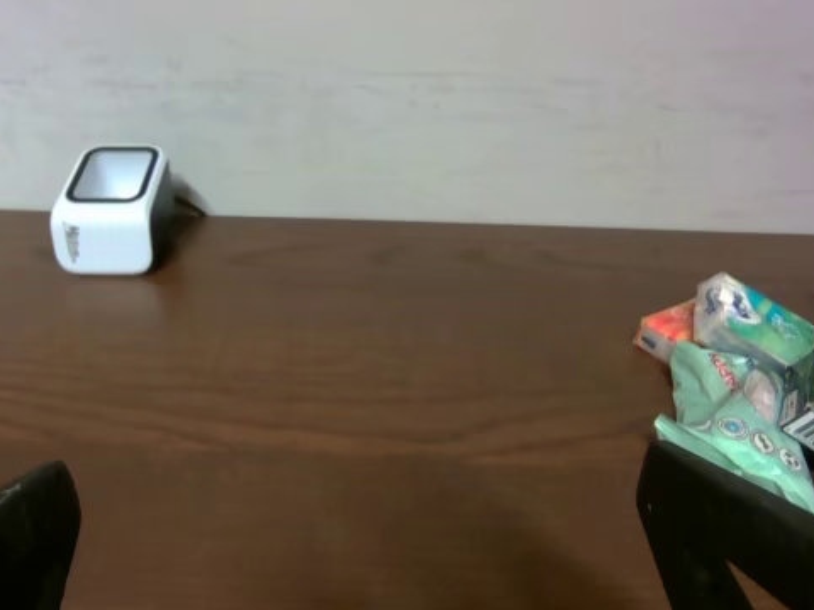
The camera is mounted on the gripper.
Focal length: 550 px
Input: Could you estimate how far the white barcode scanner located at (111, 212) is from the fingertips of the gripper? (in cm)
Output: 43.8 cm
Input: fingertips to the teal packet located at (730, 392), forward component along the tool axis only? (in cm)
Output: 19.4 cm
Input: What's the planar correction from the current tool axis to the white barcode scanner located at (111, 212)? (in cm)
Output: 20.3 cm left and 5.3 cm down
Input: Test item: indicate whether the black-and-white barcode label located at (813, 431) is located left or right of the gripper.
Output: right
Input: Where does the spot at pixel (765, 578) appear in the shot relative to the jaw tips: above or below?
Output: below
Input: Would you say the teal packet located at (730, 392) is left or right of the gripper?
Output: right
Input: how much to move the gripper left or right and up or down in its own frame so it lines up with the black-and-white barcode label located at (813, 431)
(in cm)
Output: 23.9 cm right and 10.5 cm down
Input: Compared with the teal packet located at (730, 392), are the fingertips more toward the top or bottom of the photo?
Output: bottom
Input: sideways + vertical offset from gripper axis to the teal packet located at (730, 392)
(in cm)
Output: 22.0 cm right and 10.6 cm down
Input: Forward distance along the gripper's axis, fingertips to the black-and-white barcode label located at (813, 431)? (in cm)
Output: 15.7 cm
